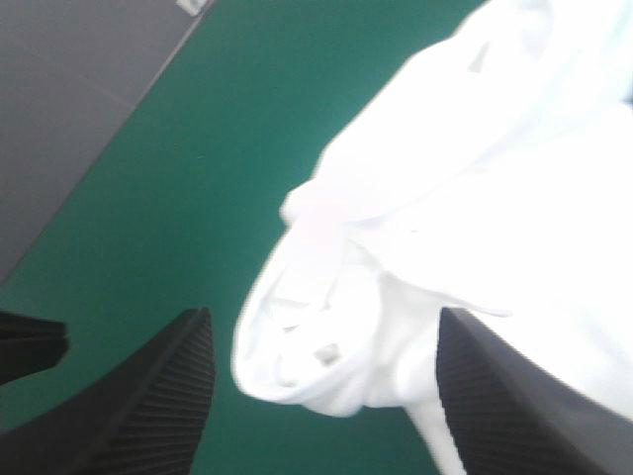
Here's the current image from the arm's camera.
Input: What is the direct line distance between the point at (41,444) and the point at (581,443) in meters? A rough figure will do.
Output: 0.07 meters.
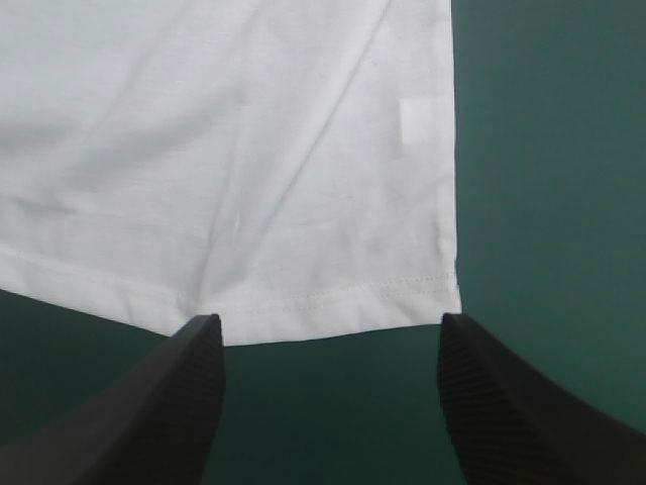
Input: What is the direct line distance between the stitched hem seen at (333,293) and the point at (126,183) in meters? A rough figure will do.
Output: 0.11 meters.
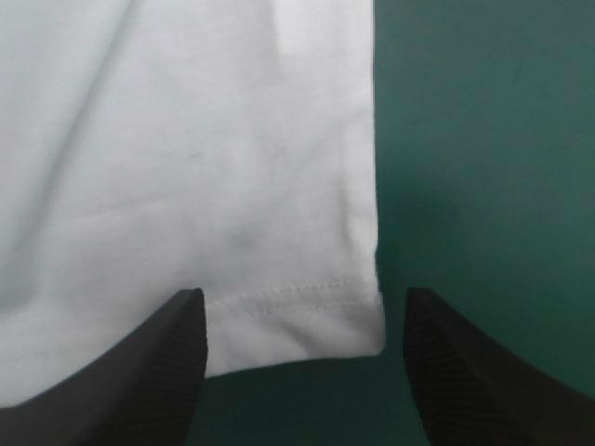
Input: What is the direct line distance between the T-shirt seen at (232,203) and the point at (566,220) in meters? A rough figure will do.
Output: 0.10 meters.
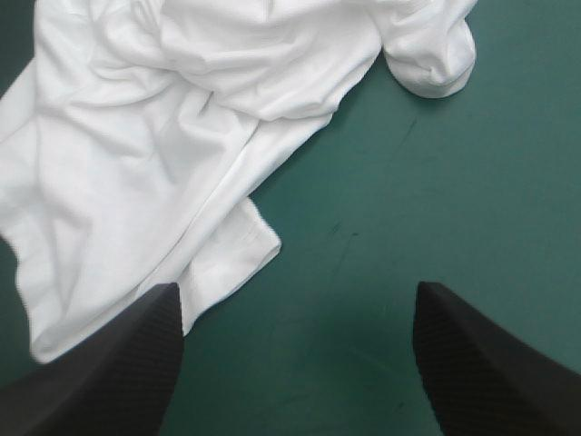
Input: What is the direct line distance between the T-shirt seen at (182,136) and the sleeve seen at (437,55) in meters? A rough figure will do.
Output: 0.18 meters.
